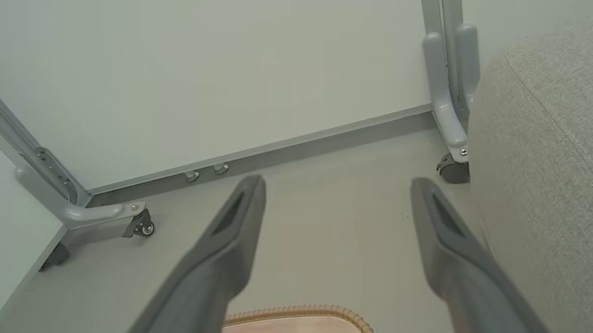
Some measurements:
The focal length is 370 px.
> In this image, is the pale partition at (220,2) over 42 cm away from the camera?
yes
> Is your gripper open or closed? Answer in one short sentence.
My gripper is open.
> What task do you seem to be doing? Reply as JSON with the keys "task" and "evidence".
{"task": "unclear", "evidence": "the view shows a grey floor, pale panels on wheels and part of a pinkish object with a braided-looking rim, but no clear action"}
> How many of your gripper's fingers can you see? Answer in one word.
Two
